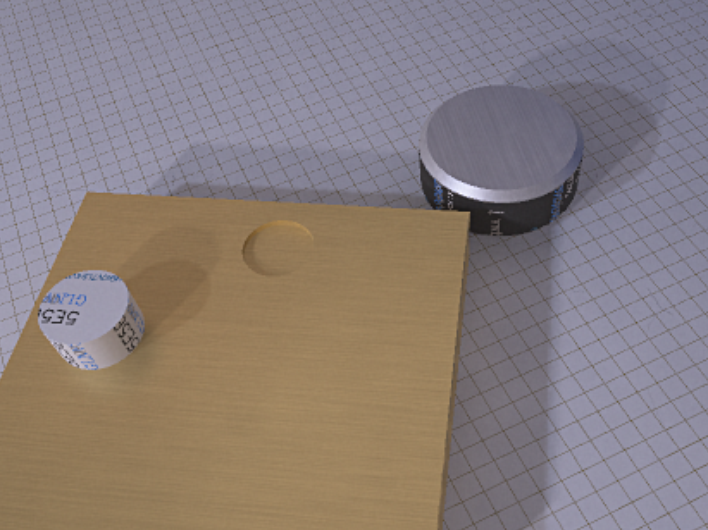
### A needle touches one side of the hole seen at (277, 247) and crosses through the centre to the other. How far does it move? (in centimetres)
3

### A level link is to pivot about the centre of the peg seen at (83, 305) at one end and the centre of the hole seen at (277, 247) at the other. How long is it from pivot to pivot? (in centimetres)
9

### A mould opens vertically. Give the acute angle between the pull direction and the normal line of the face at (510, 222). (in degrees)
90

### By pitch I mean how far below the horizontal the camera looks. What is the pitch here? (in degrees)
52

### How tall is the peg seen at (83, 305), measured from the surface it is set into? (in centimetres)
2

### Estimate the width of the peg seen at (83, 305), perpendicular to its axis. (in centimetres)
4

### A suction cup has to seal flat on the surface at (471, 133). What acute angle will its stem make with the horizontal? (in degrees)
90

